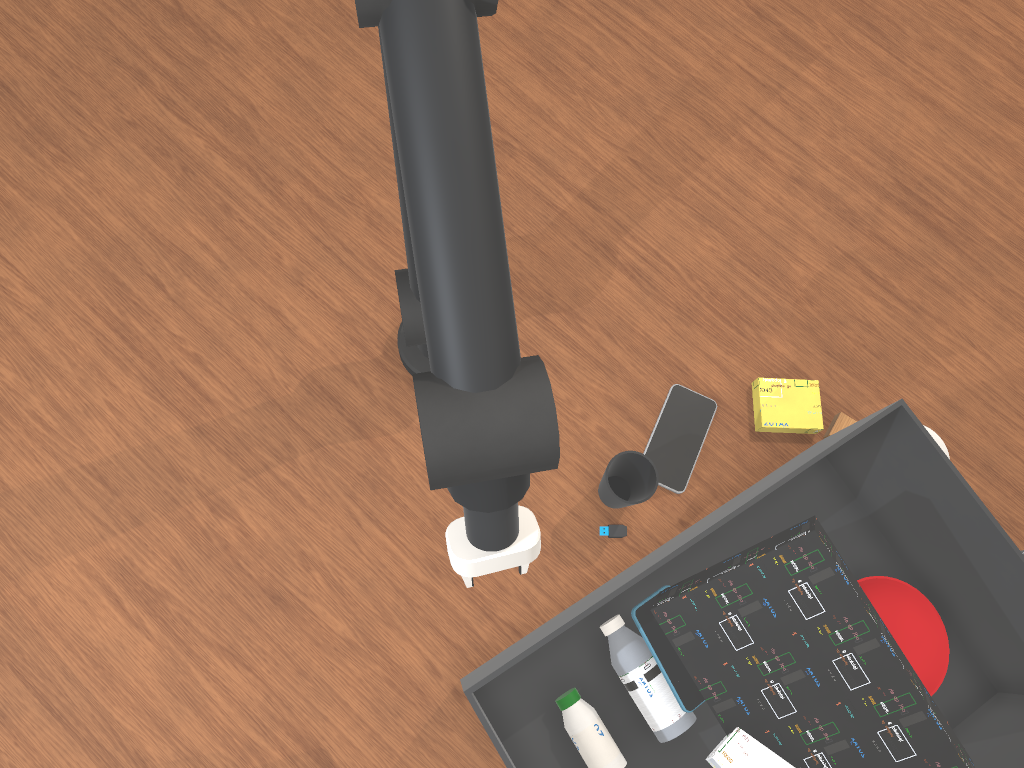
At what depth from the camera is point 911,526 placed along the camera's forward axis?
3.349 ft

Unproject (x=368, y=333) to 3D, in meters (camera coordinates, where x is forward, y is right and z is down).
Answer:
(1.123, -0.206, -0.073)

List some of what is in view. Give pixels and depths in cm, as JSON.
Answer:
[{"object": "cup", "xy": [628, 480], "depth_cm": 107.6}]

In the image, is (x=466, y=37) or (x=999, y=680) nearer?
(x=466, y=37)

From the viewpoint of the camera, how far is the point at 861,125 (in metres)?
1.30

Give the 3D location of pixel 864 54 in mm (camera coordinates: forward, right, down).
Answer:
(1349, 608, -568)

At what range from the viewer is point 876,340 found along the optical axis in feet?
3.88

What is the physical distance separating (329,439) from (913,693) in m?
0.75

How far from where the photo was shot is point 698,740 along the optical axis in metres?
0.99

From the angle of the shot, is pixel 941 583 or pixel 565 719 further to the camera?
pixel 941 583

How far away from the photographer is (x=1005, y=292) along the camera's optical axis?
122.7cm

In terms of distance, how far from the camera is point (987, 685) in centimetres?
103.9

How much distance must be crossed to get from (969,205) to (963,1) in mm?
423

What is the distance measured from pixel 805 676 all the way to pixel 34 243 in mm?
1160

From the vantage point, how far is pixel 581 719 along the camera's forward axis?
3.105 feet

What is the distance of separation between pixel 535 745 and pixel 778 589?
0.37m

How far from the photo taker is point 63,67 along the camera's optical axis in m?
1.22

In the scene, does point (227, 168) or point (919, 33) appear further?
point (919, 33)
